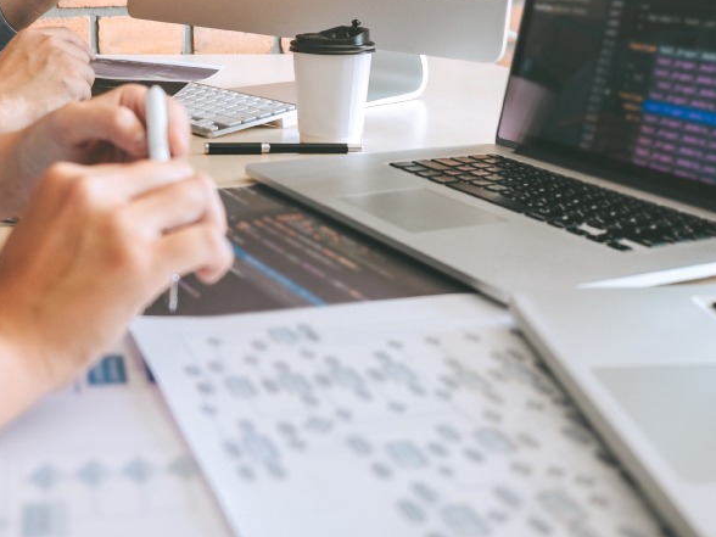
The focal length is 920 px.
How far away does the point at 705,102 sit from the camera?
72cm

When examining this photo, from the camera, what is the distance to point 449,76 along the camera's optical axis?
146 centimetres

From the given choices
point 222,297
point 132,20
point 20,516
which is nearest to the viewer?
point 20,516

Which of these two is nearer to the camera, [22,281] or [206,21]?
[22,281]

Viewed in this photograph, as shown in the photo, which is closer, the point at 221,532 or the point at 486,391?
the point at 221,532

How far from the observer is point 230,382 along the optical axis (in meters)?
0.43

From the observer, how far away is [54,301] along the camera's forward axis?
40 cm

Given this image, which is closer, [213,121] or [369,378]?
[369,378]

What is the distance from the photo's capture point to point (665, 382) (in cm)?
42

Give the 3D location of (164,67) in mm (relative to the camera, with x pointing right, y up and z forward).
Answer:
(-281, 293, 1320)

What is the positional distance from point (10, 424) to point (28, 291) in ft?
0.19

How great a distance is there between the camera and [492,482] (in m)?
0.36

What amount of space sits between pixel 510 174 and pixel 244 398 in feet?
1.45

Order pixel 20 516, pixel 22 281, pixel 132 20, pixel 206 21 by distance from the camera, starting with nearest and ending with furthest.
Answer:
pixel 20 516, pixel 22 281, pixel 206 21, pixel 132 20

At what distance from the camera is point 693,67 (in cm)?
73

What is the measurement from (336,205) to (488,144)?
304 mm

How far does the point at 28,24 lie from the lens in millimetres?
1209

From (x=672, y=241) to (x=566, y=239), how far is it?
7 centimetres

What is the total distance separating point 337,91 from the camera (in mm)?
922

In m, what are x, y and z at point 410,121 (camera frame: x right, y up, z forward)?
(0.06, 0.18, 1.11)

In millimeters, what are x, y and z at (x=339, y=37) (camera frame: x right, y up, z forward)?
(-20, 236, 939)

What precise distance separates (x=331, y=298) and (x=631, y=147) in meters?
0.35

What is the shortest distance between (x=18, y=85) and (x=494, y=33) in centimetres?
48
